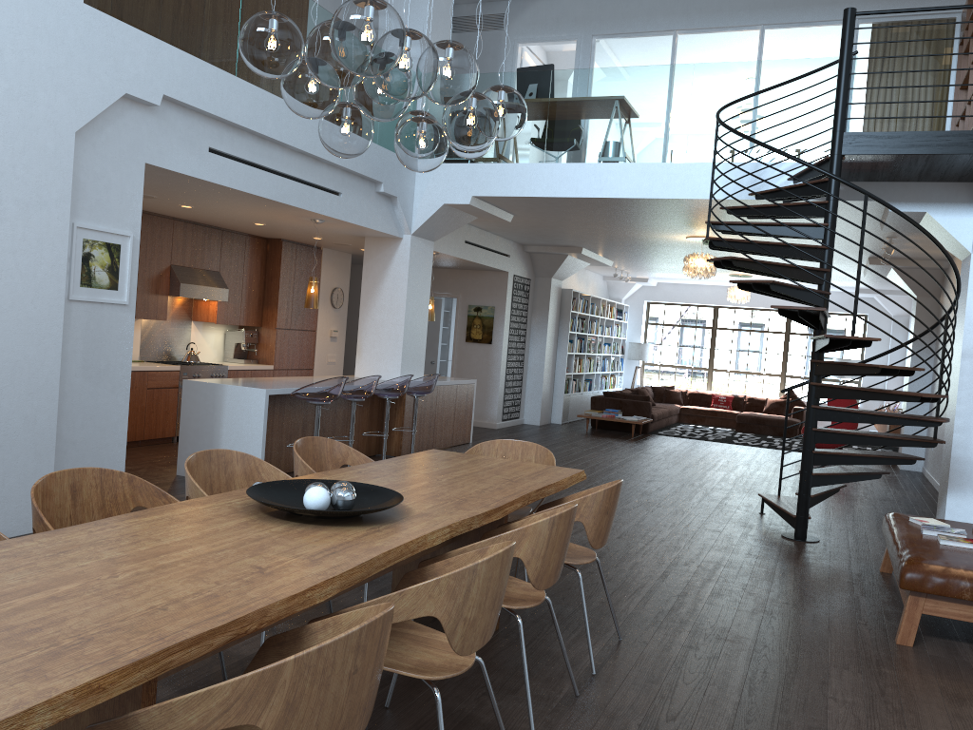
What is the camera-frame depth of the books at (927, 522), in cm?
561.1
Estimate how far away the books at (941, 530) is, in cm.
529.6
